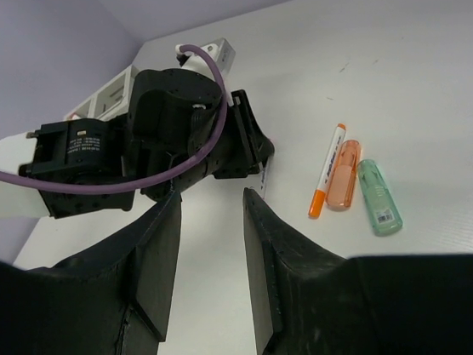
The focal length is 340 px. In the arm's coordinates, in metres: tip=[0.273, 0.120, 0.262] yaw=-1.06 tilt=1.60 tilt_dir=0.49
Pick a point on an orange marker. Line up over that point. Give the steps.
Orange marker: pixel (339, 133)
Going straight down, the gripper lands at: (370, 322)
Offset right in the picture ~ 0.027 m, after correcting for the viewing angle (in raw pixels, the point is left of the landing spot)
Offset up in the picture ~ 0.210 m
Picture right, in the arm's axes = (cos(yaw), sin(yaw)) = (cos(-1.06), sin(-1.06)) = (0.489, -0.872)
Picture up, in the arm's axes = (-sin(yaw), cos(yaw)) = (0.872, 0.489)
Move = offset right * picture right + offset up * picture up = 0.027 * (0.489, -0.872) + 0.210 * (0.872, 0.489) = (0.196, 0.079) m
New position = tip + move = (0.273, 0.120) + (0.196, 0.079) = (0.469, 0.199) m
Distance to move = sqrt(0.196**2 + 0.079**2) = 0.211 m
Lined up before moving (within 0.02 m)? 0.211 >= 0.02, so no
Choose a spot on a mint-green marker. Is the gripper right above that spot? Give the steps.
Mint-green marker: pixel (385, 219)
Going straight down, the gripper lands at: (370, 322)
Offset right in the picture ~ 0.043 m
Offset up in the picture ~ 0.081 m
Picture right, in the arm's axes = (cos(yaw), sin(yaw)) = (cos(-1.06), sin(-1.06)) = (0.489, -0.872)
Picture up, in the arm's axes = (-sin(yaw), cos(yaw)) = (0.872, 0.489)
Move = offset right * picture right + offset up * picture up = 0.043 * (0.489, -0.872) + 0.081 * (0.872, 0.489) = (0.092, 0.002) m
New position = tip + move = (0.273, 0.120) + (0.092, 0.002) = (0.365, 0.122) m
Distance to move = sqrt(0.092**2 + 0.002**2) = 0.092 m
Lined up (within 0.02 m)? 0.092 >= 0.02, so no
